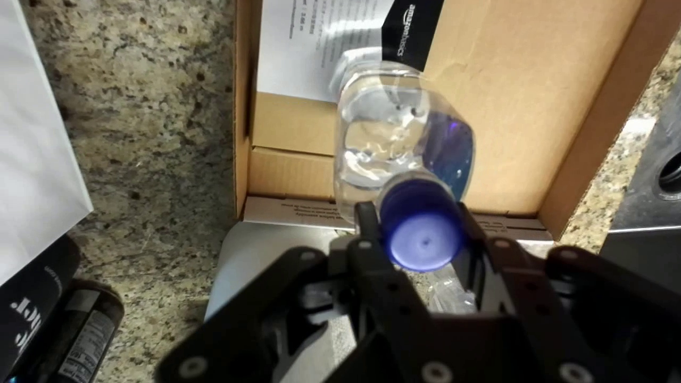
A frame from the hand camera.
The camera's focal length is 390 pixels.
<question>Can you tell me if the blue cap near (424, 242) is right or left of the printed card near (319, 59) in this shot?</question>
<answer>right</answer>
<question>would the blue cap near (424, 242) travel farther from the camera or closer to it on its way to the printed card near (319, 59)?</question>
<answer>farther</answer>
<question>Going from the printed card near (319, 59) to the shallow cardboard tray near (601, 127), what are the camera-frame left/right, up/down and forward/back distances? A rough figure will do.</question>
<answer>25 cm to the right, 4 cm down, 6 cm forward</answer>
